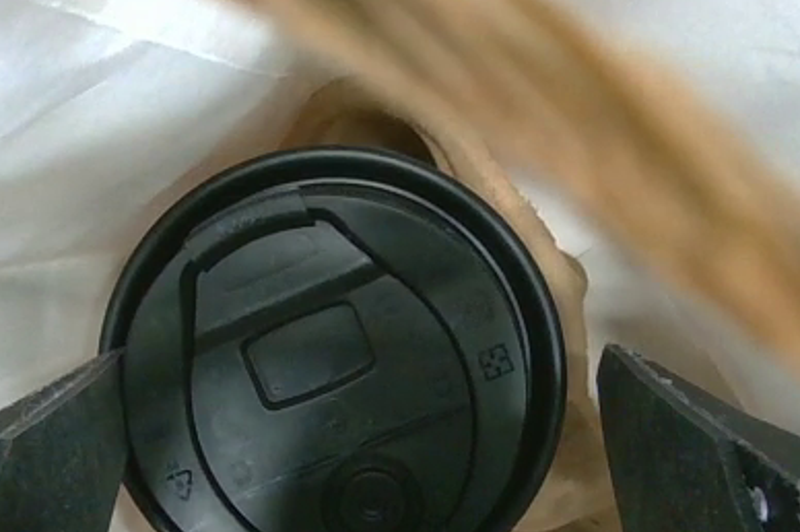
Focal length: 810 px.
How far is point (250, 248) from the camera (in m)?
0.14
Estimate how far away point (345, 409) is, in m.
0.14
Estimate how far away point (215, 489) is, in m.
0.14
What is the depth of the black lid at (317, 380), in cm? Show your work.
True size ≈ 7.7 cm
Endpoints: (127, 412), (562, 340)
Apparent size = √((562 − 127)² + (412 − 340)²) = 441 px
Distance from the camera = focal length × true size / apparent size = 810 × 7.7 / 441 = 14.1 cm
